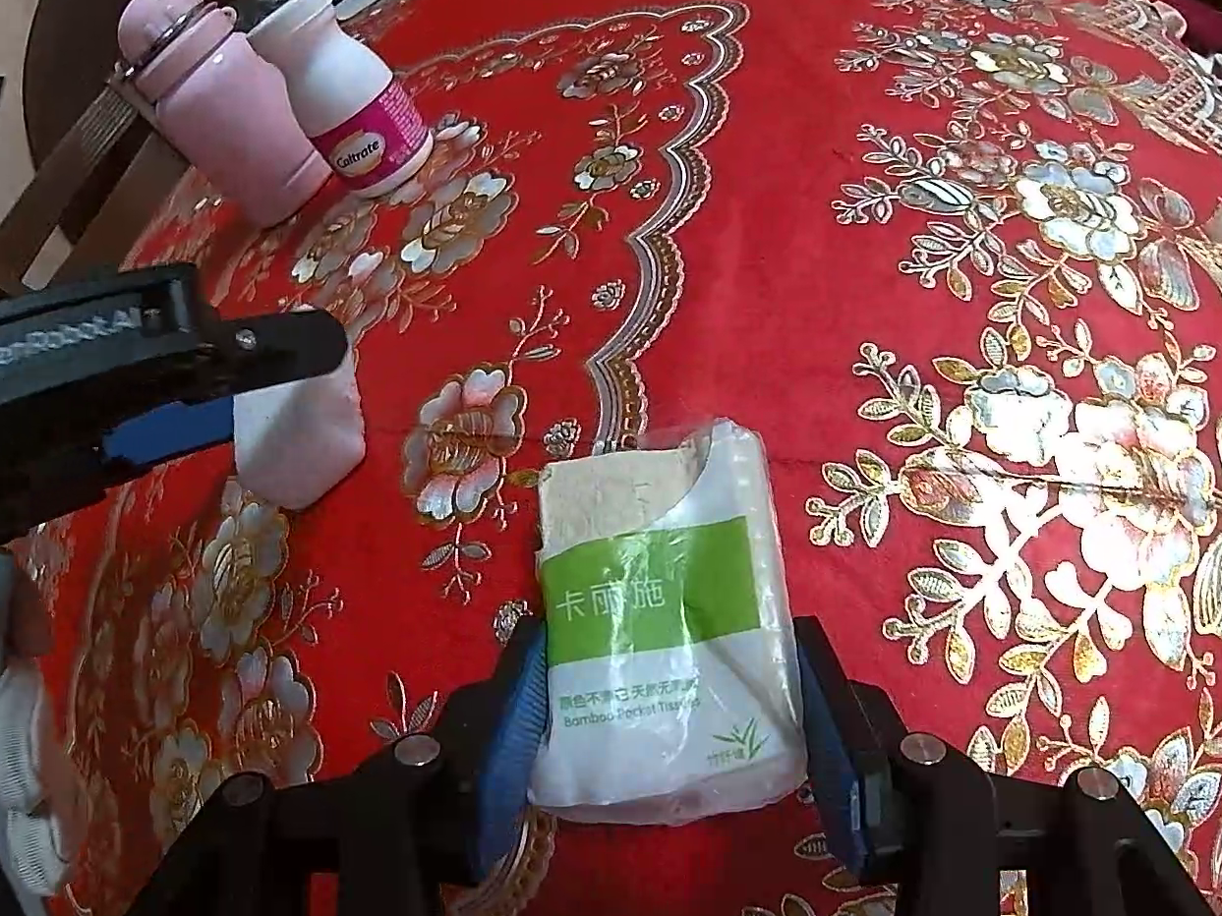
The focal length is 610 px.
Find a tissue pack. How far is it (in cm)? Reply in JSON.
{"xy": [663, 619], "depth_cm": 10.9}
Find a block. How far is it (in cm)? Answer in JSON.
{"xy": [298, 441], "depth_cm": 15.6}
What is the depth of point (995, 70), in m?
0.19
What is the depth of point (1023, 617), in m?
0.12
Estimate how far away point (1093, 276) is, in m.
0.14
